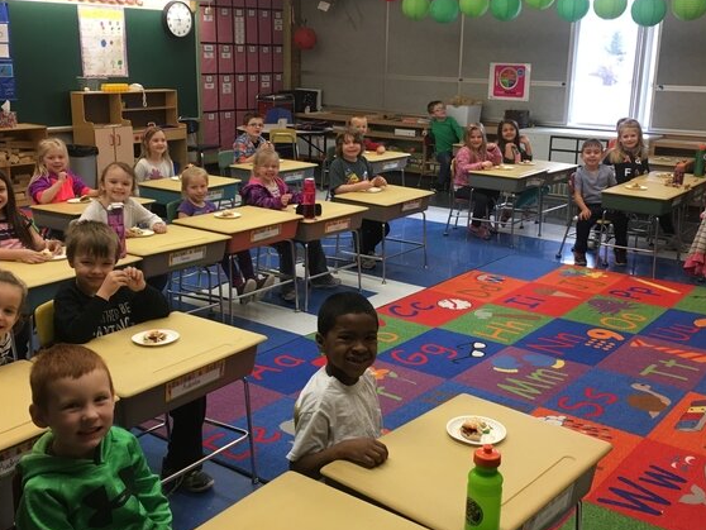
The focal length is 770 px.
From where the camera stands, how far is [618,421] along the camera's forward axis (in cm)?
394

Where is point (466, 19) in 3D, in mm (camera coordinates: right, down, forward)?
(1677, -3632, 11302)

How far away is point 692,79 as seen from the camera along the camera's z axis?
9.53 meters

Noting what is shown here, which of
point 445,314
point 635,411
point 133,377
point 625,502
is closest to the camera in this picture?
point 133,377

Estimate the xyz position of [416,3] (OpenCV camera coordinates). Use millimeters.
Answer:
(785, -3215, 9382)

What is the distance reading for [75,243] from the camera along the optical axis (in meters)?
3.05

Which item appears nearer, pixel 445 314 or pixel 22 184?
pixel 445 314

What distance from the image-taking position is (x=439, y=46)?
11670mm

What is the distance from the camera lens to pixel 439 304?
19.0 feet

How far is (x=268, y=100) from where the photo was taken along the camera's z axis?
40.1ft

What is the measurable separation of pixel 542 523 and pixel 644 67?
30.3 feet

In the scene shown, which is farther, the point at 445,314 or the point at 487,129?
the point at 487,129

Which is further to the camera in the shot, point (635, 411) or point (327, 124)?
point (327, 124)

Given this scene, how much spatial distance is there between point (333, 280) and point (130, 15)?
5842 mm

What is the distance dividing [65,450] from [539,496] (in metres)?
1.15

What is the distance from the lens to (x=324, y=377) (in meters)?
2.26

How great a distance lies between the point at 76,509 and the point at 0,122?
800 cm

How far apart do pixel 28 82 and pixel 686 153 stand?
7.88 metres

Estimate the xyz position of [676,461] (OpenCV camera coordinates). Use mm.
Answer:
(1500, 909, 3551)

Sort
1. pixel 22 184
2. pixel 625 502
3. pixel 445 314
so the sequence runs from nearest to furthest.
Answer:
pixel 625 502 < pixel 445 314 < pixel 22 184

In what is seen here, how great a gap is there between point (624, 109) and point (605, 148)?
5.25ft

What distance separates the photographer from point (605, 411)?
4.05 m

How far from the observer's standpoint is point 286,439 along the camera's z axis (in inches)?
147
